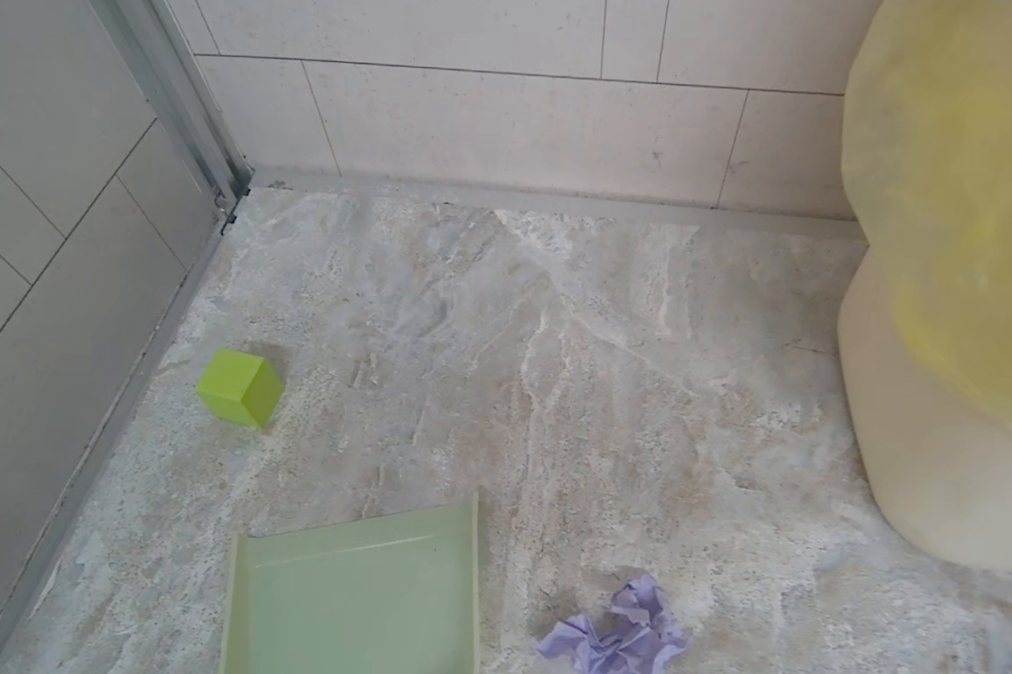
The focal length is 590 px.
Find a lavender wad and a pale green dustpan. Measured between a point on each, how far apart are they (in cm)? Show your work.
Lavender wad: at (614, 647), depth ≈ 27.7 cm
Pale green dustpan: at (354, 629), depth ≈ 29.8 cm
Offset across the image ≈ 12.9 cm
Depth offset = 29.8 − 27.7 = 2.1 cm
Straight-line distance = √(offset across the image² + depth offset²) = √(12.9² + 2.1²) = 13.1 cm
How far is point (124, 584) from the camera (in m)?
0.314
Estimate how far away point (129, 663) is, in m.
0.295
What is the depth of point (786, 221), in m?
0.430
